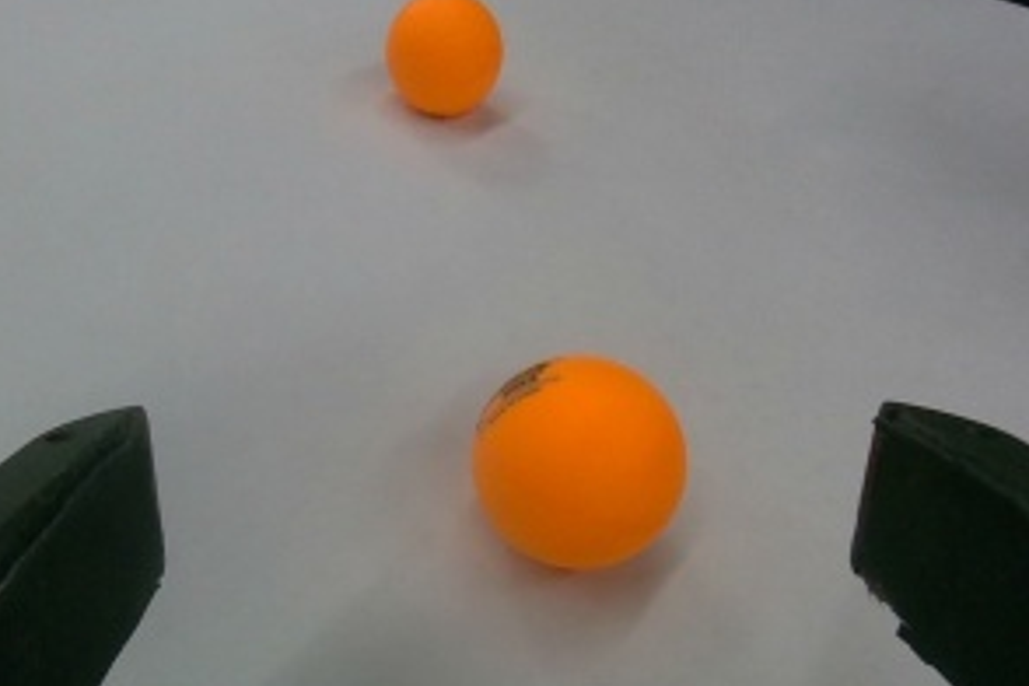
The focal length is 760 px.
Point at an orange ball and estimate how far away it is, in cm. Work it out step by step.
Position in the image: (442, 47)
Edge pixels: (386, 54), (502, 54)
Span in the image = 502 - 386 = 116 px
Physical span: about 3.8 cm
Depth = focal length * physical span / span in the image = 760 * 3.8 / 116 = 24.9 cm
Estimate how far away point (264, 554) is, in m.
0.150
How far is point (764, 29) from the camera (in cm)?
35.1
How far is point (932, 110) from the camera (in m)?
0.315
